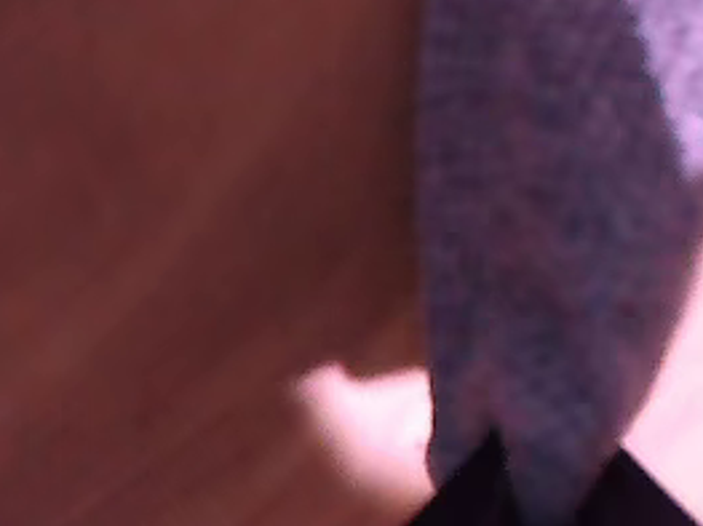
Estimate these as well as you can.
How far away from the viewer does the spot at pixel (x=511, y=337) sit (metres)?
=> 0.133 m.
Depth estimate for the spot at pixel (x=6, y=516), please. [metres]
=> 0.164 m.
How far does the spot at pixel (x=394, y=447) lie from the point of view of this shot (metres)?
=> 0.170 m.
which of the spot at pixel (x=442, y=124) and the spot at pixel (x=698, y=367) does the camera see from farther away
=> The spot at pixel (x=698, y=367).
depth from camera for the spot at pixel (x=52, y=89)
[metres]
=> 0.144 m.
So how far away from us is the spot at pixel (x=429, y=300) in this picture (metres)?
=> 0.146 m.
